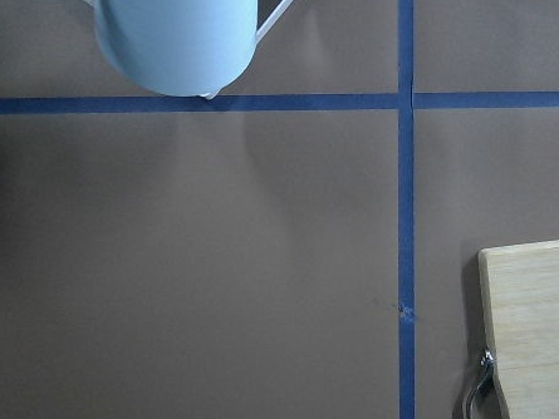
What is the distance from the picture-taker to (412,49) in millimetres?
359

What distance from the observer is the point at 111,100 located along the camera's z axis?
0.373m

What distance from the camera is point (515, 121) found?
0.354 metres

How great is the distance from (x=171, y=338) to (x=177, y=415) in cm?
5.0

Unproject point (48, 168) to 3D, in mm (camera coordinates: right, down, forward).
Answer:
(-144, -25, 379)

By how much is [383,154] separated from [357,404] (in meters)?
0.159

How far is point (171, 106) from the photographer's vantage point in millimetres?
371

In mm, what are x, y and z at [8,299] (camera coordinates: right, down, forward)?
(-171, 57, 383)

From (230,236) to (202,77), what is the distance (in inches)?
5.15

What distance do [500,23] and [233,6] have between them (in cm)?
19.5

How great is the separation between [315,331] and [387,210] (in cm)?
8.9

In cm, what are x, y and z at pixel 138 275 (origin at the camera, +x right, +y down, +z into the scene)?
(-8.8, 4.2, 37.5)

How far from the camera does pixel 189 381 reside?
1.228 ft

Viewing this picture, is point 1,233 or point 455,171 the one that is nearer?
point 455,171

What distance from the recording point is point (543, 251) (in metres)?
0.343

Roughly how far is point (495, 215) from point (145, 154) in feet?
0.729

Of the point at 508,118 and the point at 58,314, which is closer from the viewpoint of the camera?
the point at 508,118

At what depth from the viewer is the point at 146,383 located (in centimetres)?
37.6

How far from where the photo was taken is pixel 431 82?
35.8cm

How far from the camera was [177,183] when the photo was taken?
37.2 cm
